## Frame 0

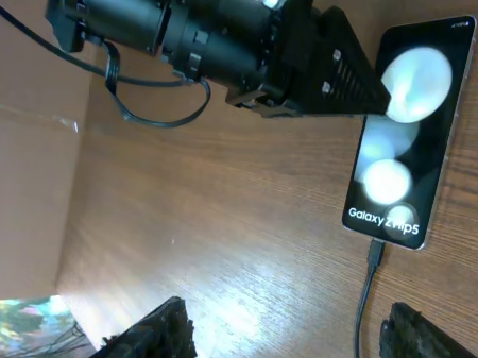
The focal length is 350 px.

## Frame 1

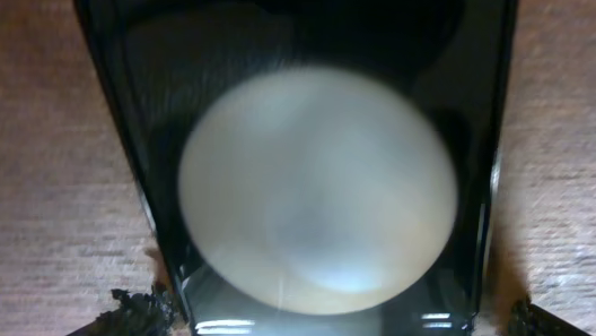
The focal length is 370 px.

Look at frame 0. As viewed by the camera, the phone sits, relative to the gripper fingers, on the right.
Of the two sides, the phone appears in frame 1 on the left.
